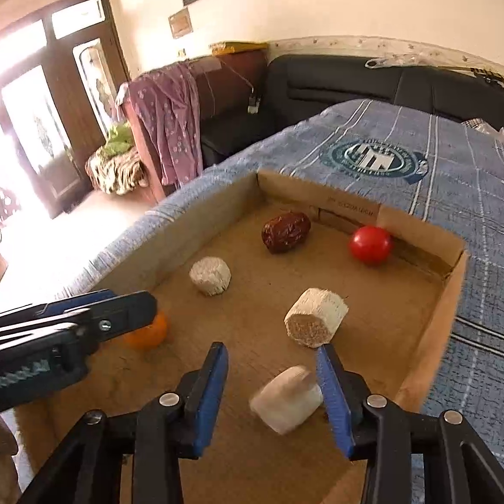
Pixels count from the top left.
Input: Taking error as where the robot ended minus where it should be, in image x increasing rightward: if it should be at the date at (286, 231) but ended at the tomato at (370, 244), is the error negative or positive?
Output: Positive.
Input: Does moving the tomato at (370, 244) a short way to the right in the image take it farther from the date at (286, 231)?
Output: Yes.
